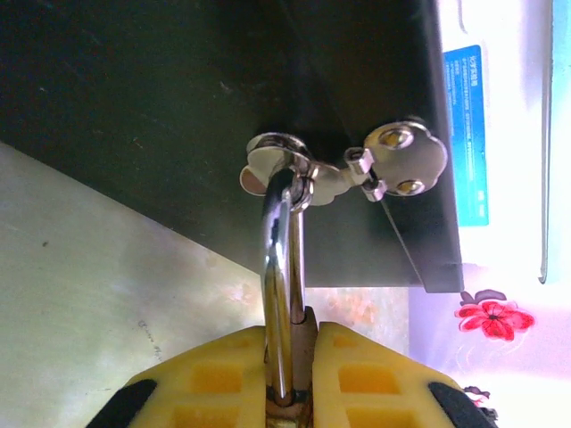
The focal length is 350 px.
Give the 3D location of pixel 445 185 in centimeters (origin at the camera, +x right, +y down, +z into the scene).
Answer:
(3.0, -0.5, 6.6)

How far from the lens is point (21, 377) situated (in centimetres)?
7.7

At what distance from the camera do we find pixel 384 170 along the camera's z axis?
0.203 ft

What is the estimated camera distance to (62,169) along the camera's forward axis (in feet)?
0.271

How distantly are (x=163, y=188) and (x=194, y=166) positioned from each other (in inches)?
0.66

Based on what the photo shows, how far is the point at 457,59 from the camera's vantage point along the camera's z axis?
1.058 ft

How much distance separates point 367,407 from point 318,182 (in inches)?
1.55

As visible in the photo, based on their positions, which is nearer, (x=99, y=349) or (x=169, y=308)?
(x=99, y=349)

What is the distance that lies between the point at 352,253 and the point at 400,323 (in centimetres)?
45.2

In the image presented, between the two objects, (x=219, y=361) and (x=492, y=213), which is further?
(x=492, y=213)

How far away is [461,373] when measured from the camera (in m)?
0.594

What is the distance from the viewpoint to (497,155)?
33.7 centimetres

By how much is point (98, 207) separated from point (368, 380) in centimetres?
8.2

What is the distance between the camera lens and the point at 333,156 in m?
0.063

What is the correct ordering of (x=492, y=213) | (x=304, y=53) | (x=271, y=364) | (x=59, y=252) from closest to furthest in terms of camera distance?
(x=304, y=53)
(x=271, y=364)
(x=59, y=252)
(x=492, y=213)

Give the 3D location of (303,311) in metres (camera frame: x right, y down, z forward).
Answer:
(0.004, 0.021, 0.077)

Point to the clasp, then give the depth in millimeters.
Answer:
(393, 160), 59 millimeters

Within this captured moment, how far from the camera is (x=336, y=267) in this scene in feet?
0.448
